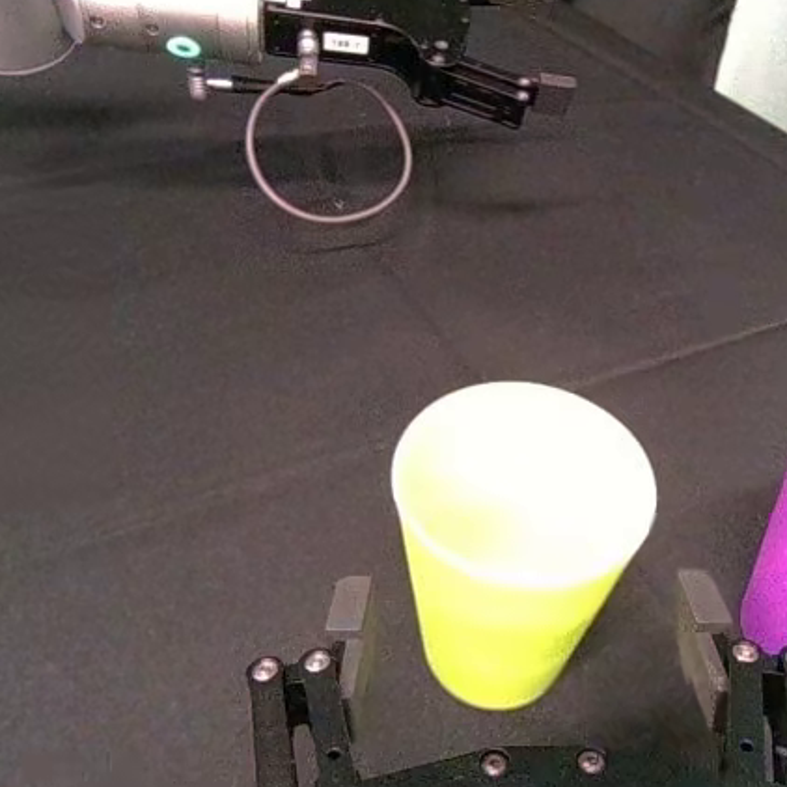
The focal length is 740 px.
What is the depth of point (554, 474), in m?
0.205
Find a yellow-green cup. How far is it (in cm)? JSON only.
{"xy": [521, 485], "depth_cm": 20.9}
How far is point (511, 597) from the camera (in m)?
0.156
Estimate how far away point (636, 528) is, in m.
0.168
